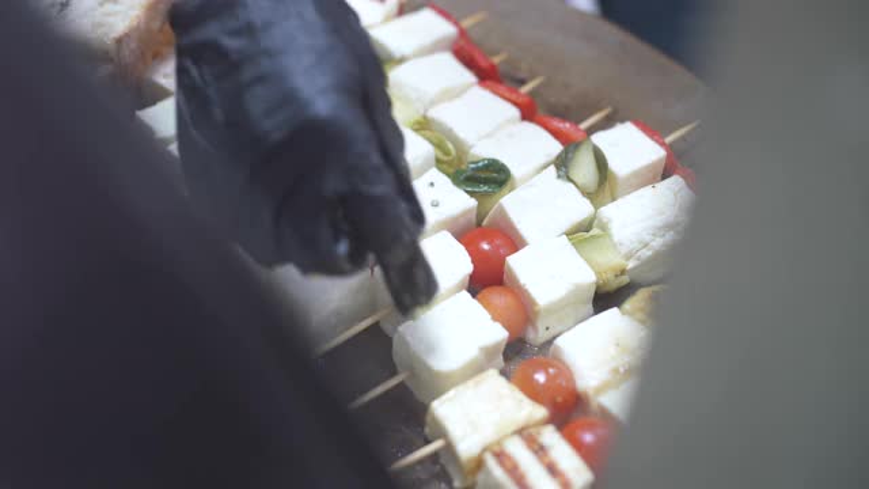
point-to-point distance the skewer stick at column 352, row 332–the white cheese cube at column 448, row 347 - 5.0 cm
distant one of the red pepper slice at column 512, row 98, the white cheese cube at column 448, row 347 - the red pepper slice
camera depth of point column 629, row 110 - 67.6 cm
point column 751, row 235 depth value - 30.6 cm
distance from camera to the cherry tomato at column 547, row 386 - 52.4 cm
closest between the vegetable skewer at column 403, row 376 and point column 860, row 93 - point column 860, row 93
